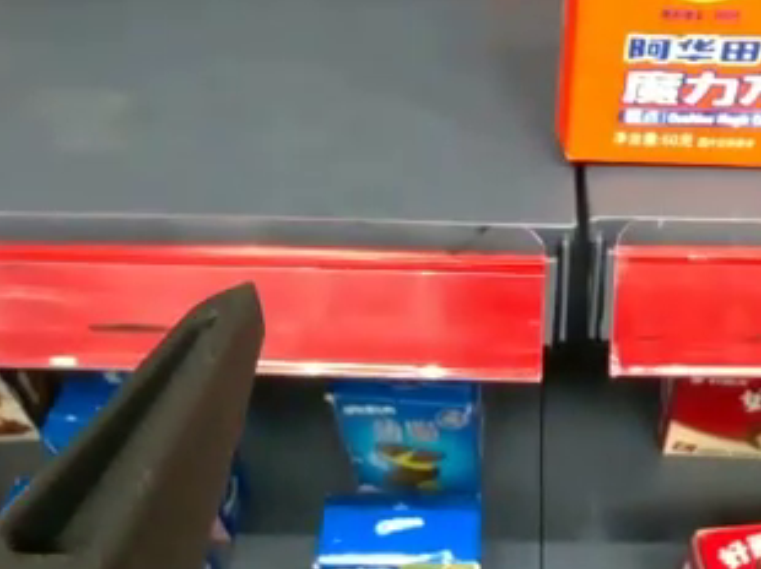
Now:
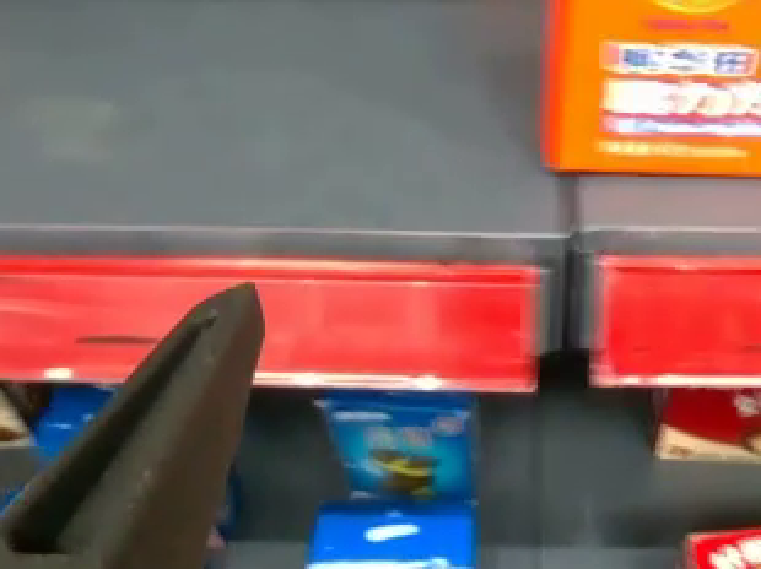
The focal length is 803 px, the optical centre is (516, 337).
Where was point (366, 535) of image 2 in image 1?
[374, 528]
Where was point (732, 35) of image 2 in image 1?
[741, 24]
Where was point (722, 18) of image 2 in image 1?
[731, 7]
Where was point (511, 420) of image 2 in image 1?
[517, 415]
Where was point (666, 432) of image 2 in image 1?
[672, 428]
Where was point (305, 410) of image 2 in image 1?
[313, 403]
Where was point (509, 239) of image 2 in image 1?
[516, 228]
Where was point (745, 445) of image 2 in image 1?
[750, 440]
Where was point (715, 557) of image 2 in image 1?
[723, 552]
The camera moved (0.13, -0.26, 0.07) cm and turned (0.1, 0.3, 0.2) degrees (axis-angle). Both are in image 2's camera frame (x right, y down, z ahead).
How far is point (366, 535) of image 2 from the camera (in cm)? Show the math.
Match in image 1: (374, 528)
Lens distortion: small
Corrected for the turn = (374, 528) rotated by (-0.1, -0.3, -0.2) degrees = (370, 530)
Disparity in y = 530 - 535 = -5 px, too small to triangulate
Depth by eye ≈ 48.0 cm
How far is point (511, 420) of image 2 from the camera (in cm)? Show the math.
Match in image 1: (517, 415)
Lens distortion: small
Corrected for the turn = (517, 415) rotated by (-0.1, -0.3, -0.2) degrees = (513, 416)
Disparity in y = 416 - 420 = -4 px, too small to triangulate
Depth by eye ≈ 68.7 cm
